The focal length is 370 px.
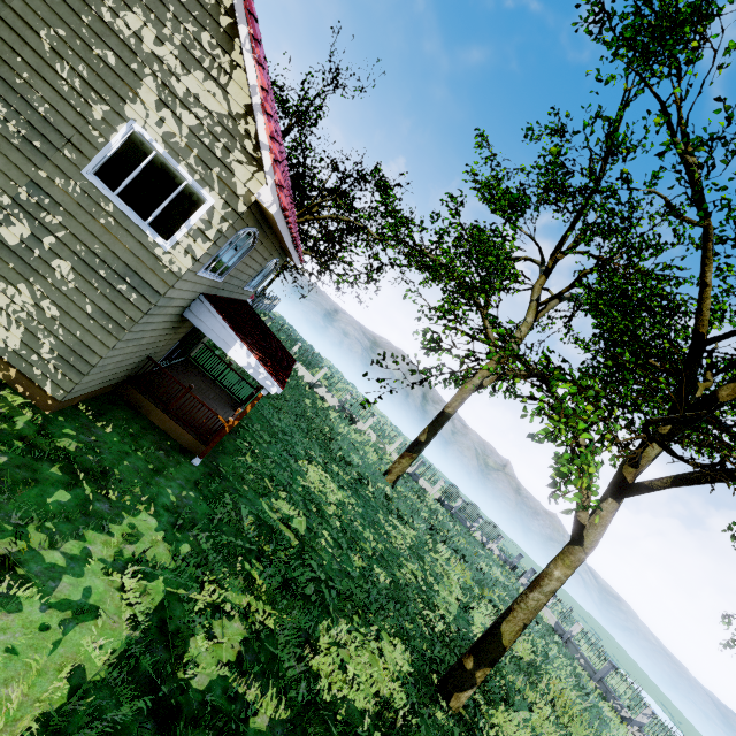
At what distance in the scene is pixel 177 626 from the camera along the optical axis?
20.1 ft

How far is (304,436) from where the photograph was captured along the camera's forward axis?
20.0 meters

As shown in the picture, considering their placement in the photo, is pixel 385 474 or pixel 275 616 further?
pixel 385 474

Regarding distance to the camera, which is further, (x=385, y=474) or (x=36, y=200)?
(x=385, y=474)

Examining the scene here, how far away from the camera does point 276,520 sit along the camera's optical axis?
36.4 feet

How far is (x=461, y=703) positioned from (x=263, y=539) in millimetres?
7290

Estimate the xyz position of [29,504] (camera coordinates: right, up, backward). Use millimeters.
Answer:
(-5274, -2122, -5730)

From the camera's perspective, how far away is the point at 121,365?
874 centimetres

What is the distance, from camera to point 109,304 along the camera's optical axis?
24.1ft

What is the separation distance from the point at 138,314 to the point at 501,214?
1830 cm

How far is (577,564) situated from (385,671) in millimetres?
6261

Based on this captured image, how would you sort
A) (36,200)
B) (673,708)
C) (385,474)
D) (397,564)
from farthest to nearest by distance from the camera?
(673,708), (385,474), (397,564), (36,200)

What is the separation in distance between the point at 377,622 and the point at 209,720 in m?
6.46

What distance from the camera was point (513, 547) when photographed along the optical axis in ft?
218

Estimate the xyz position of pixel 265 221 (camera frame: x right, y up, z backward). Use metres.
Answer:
(-2.50, 3.56, -8.95)

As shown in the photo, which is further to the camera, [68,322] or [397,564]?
[397,564]

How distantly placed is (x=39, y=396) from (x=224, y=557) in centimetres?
508

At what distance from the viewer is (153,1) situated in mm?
6684

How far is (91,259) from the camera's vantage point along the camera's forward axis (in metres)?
7.17

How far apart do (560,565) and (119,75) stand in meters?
15.9

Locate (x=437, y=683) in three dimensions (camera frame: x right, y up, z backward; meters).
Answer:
(2.04, -9.23, -10.77)

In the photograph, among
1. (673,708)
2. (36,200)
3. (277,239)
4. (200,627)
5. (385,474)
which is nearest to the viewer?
(200,627)

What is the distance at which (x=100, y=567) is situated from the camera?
589cm
